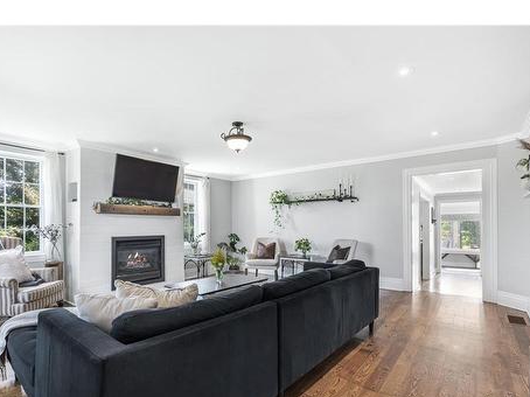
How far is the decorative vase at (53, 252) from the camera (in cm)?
442.6
